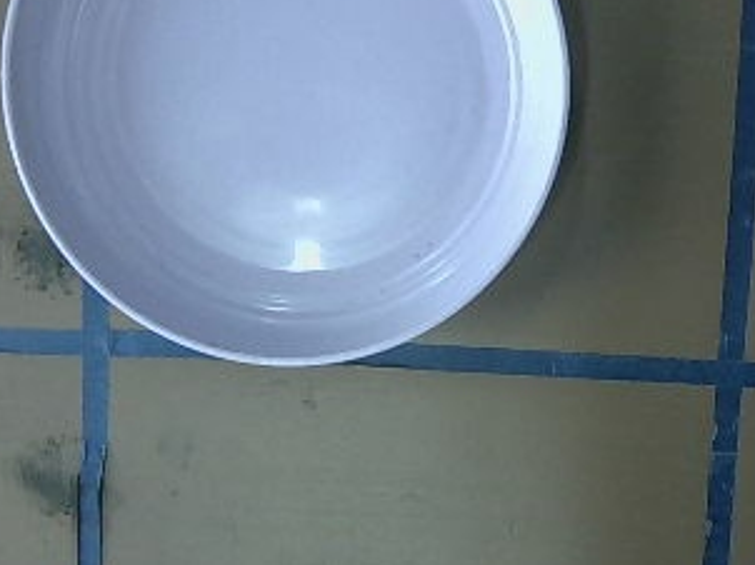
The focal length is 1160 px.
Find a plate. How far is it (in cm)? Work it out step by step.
Position in the image: (288, 66)
Edge pixels: (3, 78), (566, 78)
Span in pixels = 566 - 3 = 563 px
Actual span ≈ 19.8 cm
Distance from the camera = focal length * actual span / span in pixels = 1160 * 19.8 / 563 = 40.8 cm
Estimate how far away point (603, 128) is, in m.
0.429
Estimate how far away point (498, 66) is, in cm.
42.1
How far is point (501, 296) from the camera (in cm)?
43.5
